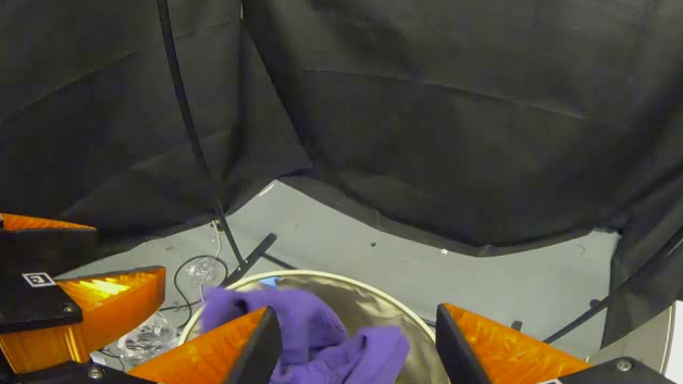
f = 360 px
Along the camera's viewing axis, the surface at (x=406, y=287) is 1.24 metres out.
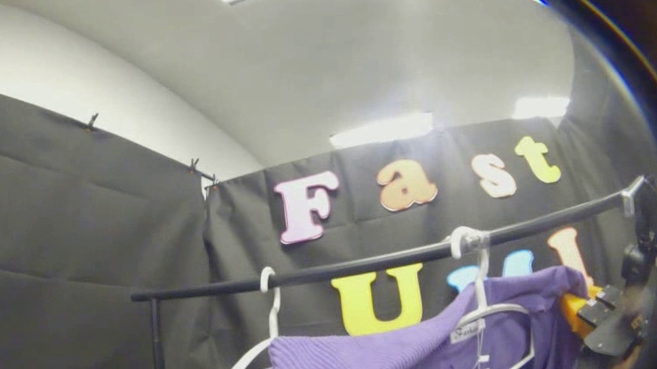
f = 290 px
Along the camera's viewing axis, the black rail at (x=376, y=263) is 0.28 metres out.
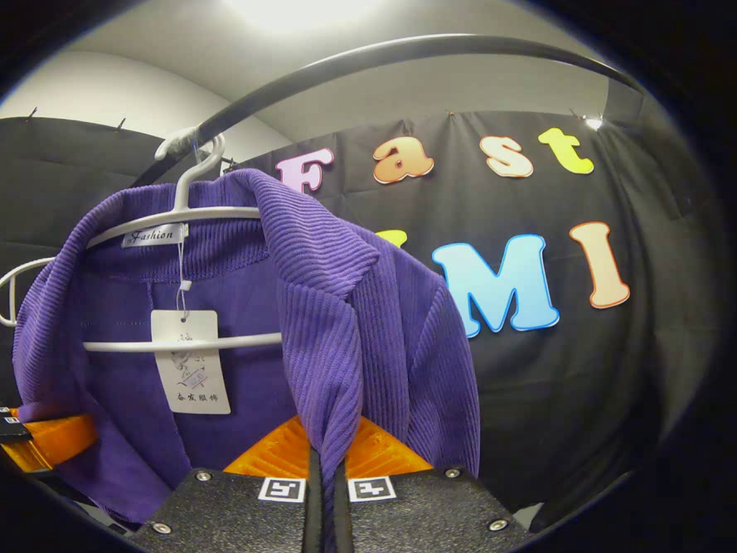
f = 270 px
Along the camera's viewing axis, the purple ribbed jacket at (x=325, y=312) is 0.12 metres out.
